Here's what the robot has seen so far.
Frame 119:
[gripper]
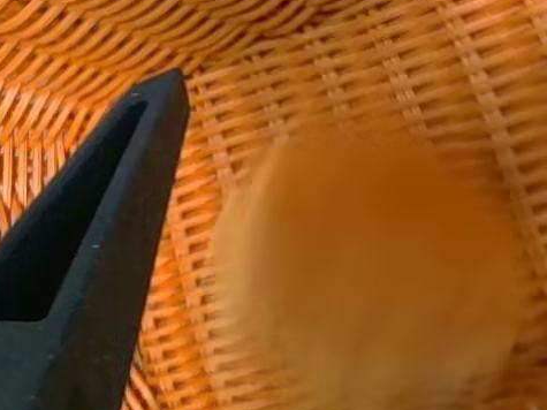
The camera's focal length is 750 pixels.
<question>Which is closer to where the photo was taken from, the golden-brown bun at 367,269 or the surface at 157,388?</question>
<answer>golden-brown bun at 367,269</answer>
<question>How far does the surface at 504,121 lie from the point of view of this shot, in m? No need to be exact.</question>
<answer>0.21</answer>
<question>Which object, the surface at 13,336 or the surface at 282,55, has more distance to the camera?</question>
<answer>surface at 282,55</answer>
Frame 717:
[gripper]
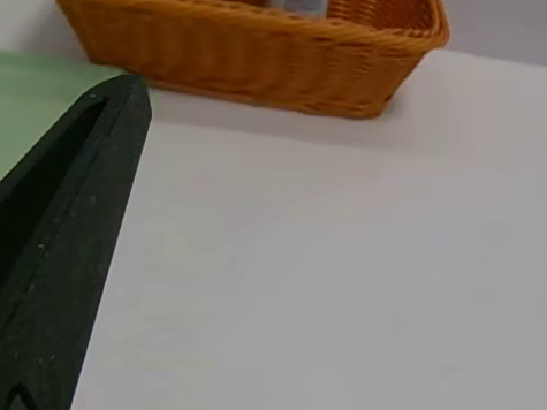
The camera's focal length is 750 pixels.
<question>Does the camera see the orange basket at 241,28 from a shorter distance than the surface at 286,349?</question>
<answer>no</answer>
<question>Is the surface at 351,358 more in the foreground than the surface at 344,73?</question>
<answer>yes</answer>
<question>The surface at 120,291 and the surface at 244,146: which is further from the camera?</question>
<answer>surface at 244,146</answer>
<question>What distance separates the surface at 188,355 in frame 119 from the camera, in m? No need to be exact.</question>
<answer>0.27</answer>
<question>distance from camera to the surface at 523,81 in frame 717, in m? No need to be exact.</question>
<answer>0.69</answer>
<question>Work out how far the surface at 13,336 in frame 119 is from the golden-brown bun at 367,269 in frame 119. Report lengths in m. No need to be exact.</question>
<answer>0.16</answer>
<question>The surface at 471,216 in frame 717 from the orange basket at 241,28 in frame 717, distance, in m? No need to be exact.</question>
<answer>0.20</answer>
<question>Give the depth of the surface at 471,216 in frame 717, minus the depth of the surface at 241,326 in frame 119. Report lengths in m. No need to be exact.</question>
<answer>0.23</answer>
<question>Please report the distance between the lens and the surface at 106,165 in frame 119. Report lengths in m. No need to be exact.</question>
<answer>0.11</answer>
